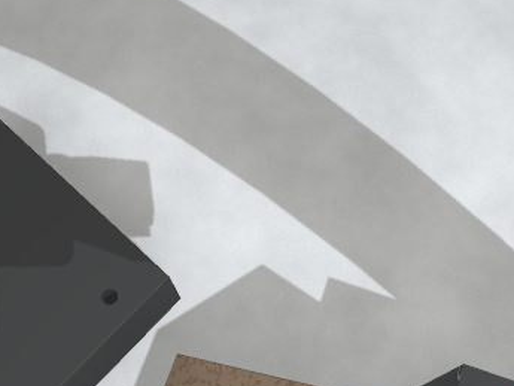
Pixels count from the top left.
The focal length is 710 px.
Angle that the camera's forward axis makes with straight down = 21 degrees
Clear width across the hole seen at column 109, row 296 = 0.7cm
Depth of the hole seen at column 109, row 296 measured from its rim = 1.1cm
